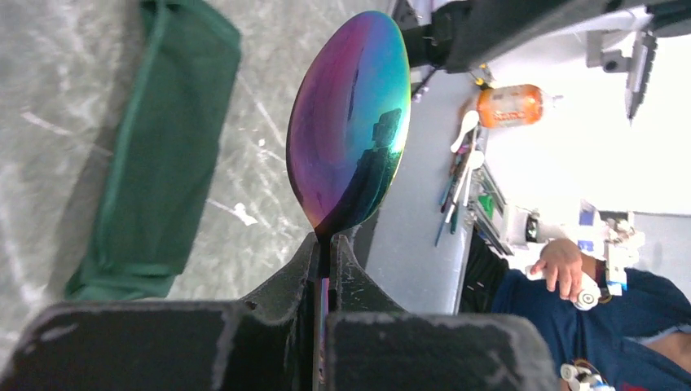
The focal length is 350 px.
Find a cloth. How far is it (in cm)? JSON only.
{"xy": [171, 124], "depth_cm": 29.4}
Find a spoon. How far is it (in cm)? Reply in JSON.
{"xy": [471, 118], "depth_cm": 88.1}
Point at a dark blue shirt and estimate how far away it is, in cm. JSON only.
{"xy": [596, 336], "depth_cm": 95.0}
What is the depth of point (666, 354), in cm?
87.7
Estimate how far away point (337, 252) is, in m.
0.113
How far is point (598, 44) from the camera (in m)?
0.798
